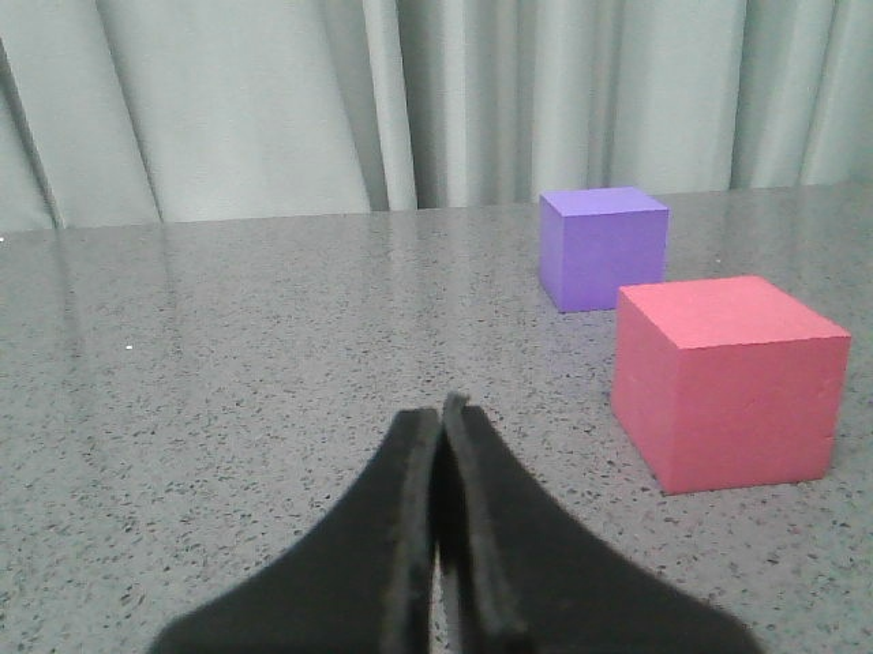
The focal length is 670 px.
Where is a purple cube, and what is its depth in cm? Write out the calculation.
Location: (602, 235)
Edges: (540, 249), (664, 249)
Size in the image = 664 - 540 = 124 px
Real size ≈ 7.6 cm
Depth = focal length · real size / size in the image = 670 · 7.6 / 124 = 41.1 cm
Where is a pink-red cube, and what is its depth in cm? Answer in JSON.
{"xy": [731, 368], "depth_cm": 22.4}
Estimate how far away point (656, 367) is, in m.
0.240
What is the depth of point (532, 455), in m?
0.266
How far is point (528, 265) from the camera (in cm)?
47.9
